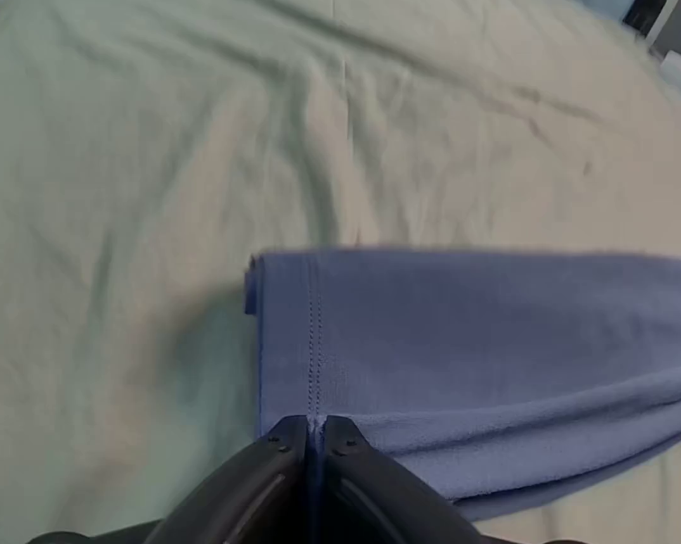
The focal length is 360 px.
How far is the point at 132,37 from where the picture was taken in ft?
0.899

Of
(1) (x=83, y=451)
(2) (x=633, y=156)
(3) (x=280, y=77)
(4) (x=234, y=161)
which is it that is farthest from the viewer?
(2) (x=633, y=156)

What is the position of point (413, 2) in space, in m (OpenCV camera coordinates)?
(0.101, -0.358, 0.386)

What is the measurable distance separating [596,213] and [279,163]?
0.250 m

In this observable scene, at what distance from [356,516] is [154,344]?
0.130m

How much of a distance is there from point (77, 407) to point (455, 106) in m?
0.333

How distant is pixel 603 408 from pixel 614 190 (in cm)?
20.6

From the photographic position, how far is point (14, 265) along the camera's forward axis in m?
0.155

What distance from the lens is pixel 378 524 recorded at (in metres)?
0.061

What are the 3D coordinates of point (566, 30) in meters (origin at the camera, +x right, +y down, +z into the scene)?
(0.423, -0.444, 0.481)

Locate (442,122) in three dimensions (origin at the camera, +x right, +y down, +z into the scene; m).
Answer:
(0.080, -0.116, 0.258)

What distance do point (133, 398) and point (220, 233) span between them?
0.320 ft

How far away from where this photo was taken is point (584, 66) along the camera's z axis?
405mm

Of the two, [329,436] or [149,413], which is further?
[149,413]

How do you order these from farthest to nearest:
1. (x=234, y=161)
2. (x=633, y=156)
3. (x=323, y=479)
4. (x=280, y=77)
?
(x=633, y=156) > (x=280, y=77) > (x=234, y=161) > (x=323, y=479)

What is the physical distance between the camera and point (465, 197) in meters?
0.225

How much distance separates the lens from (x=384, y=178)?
22.0 cm

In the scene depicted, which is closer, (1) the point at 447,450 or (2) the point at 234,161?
(1) the point at 447,450

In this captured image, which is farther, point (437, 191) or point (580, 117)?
point (580, 117)

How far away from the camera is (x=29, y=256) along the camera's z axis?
6.28 inches

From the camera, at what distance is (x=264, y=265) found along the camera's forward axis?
0.164m

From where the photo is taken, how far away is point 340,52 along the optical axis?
0.286 m

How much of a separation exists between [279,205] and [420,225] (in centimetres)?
8.3
